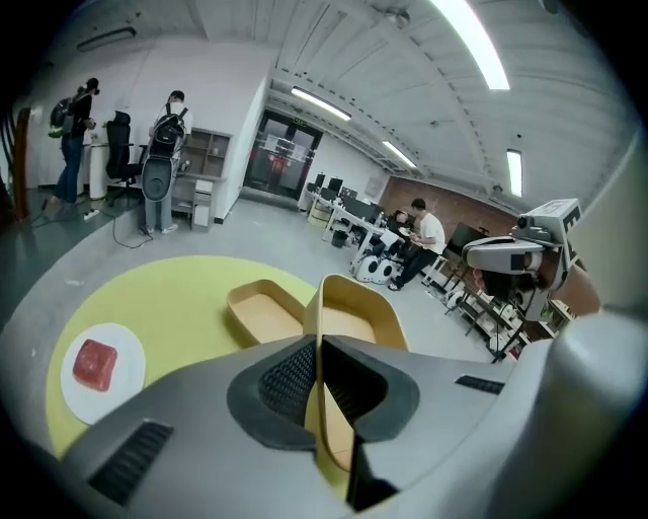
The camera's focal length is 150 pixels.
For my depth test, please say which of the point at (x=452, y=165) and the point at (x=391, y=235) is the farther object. point at (x=452, y=165)
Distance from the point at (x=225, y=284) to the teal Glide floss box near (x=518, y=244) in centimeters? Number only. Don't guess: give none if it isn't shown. none
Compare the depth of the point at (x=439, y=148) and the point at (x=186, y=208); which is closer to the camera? point at (x=186, y=208)
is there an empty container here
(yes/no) Yes.
